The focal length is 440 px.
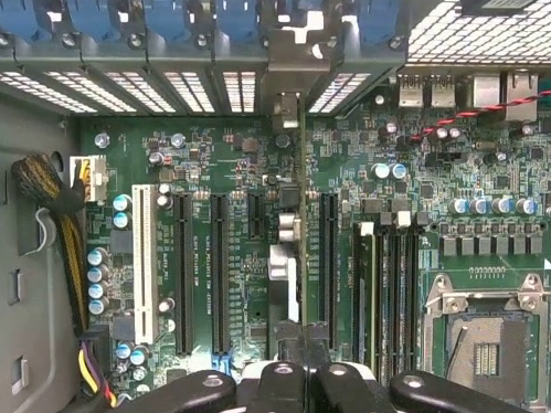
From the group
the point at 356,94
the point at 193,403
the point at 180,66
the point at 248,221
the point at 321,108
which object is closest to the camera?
the point at 193,403

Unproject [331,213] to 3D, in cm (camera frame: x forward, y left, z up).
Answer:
(24.5, -3.2, -0.4)

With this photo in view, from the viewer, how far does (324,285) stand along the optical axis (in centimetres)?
24.9

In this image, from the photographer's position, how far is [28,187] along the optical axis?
0.173 m

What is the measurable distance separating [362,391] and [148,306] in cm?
16.1

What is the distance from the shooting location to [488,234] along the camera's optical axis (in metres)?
0.255

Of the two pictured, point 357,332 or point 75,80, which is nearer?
point 75,80

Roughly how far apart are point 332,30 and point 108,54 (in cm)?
7.0

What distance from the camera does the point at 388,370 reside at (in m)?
0.252

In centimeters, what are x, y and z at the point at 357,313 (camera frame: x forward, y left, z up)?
(25.1, -4.7, -6.1)

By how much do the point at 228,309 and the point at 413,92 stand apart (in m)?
0.158

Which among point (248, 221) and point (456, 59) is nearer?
point (456, 59)

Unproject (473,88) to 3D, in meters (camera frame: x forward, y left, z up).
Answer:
(0.223, -0.102, 0.061)

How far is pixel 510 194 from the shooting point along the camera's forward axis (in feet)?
0.835

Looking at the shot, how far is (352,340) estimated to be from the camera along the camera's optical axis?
0.826ft

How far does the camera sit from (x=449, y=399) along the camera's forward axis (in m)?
0.095

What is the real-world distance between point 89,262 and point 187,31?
0.156 m

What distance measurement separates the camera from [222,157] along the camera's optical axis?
0.245 metres

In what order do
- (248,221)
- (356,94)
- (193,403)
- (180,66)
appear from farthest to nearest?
(248,221) > (356,94) > (180,66) > (193,403)

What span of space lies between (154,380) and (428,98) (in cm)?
22.1

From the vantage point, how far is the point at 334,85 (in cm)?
17.3

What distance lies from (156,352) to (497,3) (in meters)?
0.229

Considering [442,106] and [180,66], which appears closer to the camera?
[180,66]
